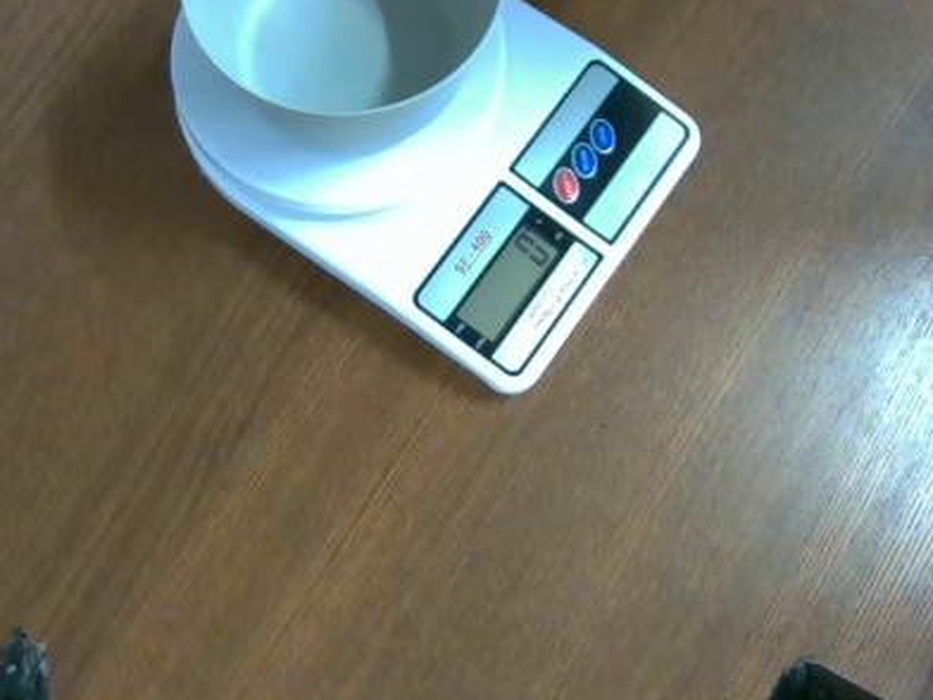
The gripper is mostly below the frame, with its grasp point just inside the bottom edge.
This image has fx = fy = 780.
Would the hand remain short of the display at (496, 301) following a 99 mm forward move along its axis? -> yes
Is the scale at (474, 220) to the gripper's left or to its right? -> right
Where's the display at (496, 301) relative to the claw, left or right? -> right
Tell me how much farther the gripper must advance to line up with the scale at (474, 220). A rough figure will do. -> 0.26 m
